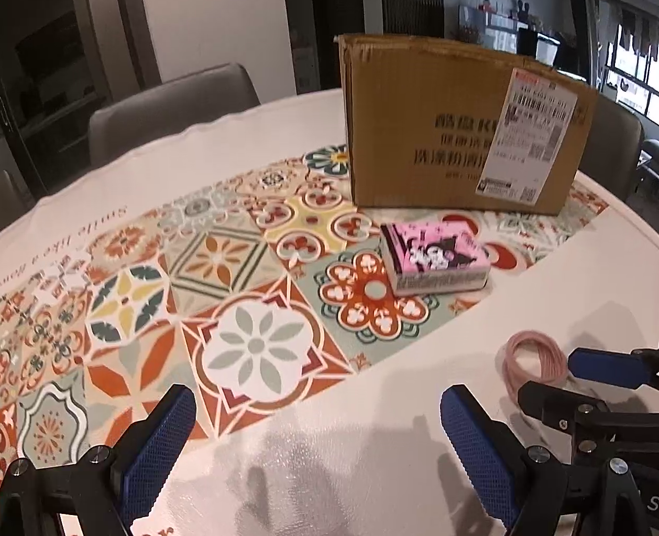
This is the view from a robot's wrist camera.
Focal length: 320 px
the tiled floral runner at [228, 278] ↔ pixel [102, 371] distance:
4.9 in
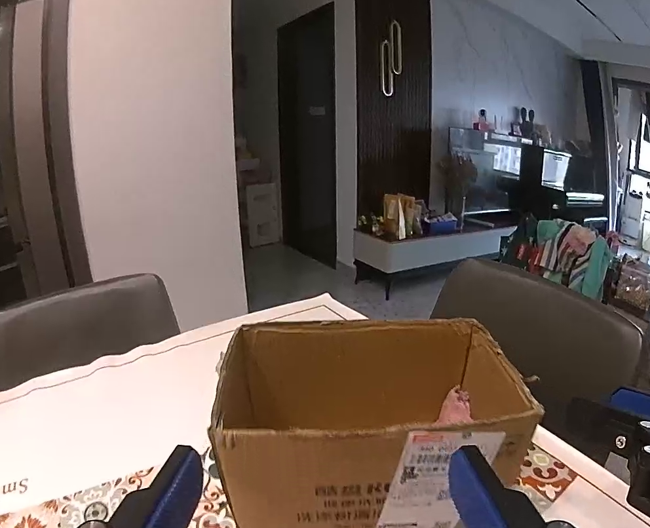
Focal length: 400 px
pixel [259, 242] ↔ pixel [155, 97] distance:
101.7 in
